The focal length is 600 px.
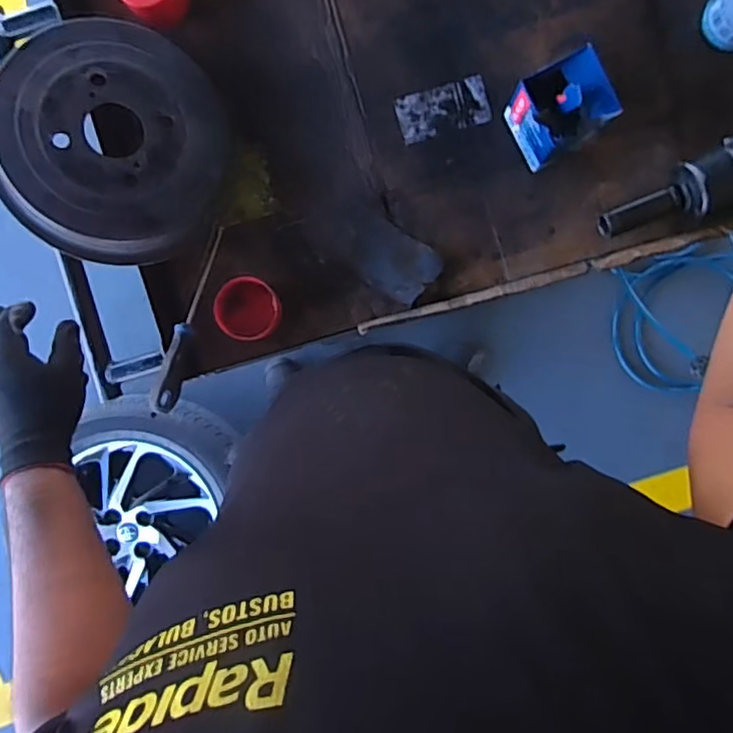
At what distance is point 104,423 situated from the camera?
1.33 m

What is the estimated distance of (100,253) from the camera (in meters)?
0.60

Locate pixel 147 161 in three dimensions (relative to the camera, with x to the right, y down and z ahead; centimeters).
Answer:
(-21.7, -20.3, 59.6)

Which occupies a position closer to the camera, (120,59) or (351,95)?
(120,59)

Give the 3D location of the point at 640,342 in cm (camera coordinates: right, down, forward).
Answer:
(67.1, -5.8, 147.4)

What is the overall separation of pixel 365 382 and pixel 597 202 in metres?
0.38

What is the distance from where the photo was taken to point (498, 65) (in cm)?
66.4

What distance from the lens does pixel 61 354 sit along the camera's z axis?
552mm

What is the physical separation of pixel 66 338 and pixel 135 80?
260 millimetres

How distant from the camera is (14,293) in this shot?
1.50 meters

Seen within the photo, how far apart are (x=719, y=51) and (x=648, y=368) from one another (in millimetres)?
957

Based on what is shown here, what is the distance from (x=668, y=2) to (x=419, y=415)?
1.911 feet

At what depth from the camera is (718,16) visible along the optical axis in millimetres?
627

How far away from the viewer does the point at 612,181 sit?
0.67m

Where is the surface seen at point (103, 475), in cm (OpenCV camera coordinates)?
(-59.5, 24.6, 136.3)

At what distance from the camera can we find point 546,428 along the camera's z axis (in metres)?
1.65

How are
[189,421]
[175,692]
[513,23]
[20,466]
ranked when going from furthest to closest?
[189,421] → [513,23] → [20,466] → [175,692]

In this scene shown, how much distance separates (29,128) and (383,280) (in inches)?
14.75

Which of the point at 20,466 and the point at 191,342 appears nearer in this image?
the point at 20,466

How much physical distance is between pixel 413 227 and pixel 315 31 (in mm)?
237

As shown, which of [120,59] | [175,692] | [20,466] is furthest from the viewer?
[120,59]

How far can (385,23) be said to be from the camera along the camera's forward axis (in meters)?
0.66

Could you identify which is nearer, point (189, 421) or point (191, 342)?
point (191, 342)
